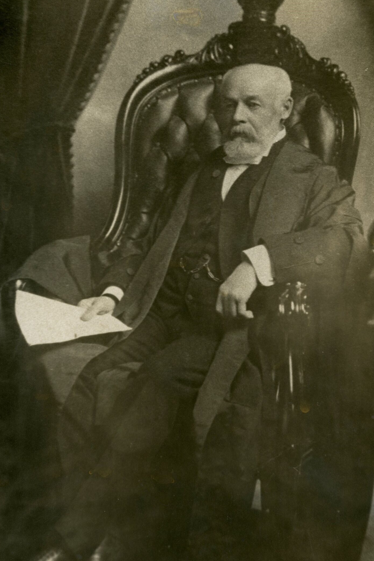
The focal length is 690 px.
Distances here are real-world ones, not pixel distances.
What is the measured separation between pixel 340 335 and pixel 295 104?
1.15 metres

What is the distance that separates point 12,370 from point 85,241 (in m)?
0.72

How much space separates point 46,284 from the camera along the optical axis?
10.9 ft

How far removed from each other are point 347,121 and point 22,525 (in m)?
2.42

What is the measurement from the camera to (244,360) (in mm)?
3075

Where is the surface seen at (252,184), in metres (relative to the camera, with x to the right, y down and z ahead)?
(0.31, -0.46, 3.28)

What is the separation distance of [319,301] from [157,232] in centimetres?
86

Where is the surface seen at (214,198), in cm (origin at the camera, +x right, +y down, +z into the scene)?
(13, -40, 331)

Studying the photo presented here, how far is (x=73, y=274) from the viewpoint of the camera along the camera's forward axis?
334 cm

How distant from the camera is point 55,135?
345 centimetres

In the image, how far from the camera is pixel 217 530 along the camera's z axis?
2.94 metres

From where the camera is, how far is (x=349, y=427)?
3.05 meters

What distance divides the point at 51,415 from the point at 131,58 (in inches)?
70.3

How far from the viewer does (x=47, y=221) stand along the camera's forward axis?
11.1 ft

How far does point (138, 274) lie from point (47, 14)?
53.5 inches

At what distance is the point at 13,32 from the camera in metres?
3.41

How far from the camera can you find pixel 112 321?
325 centimetres

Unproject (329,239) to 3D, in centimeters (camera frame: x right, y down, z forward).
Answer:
(65, -19, 315)
